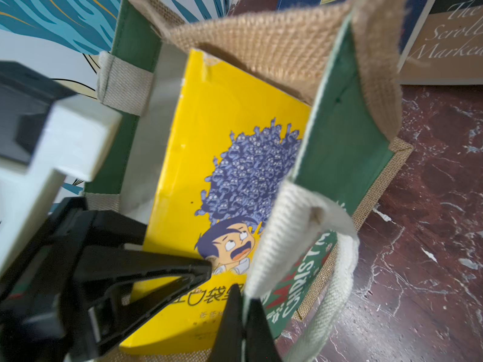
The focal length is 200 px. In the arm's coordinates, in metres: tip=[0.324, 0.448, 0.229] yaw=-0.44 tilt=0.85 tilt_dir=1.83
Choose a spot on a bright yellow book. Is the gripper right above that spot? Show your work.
Bright yellow book: at (238, 123)
Where the gripper would land: (340, 241)
Offset right in the image ≈ -0.004 m
Offset up in the image ≈ 0.079 m
Image right, in the arm's axes = (cos(yaw), sin(yaw)) = (cos(-0.44), sin(-0.44)) = (0.905, -0.426)
Image up, in the arm's axes = (-sin(yaw), cos(yaw)) = (0.426, 0.905)
Move = offset right × image right + offset up × image up = -0.004 × (0.905, -0.426) + 0.079 × (0.426, 0.905) = (0.030, 0.073) m
New position = tip + move = (0.324, 0.448) + (0.030, 0.073) = (0.354, 0.521) m
Distance to move = √(0.030² + 0.073²) = 0.079 m
Lined up (within 0.02 m)? 0.079 ≥ 0.02, so no
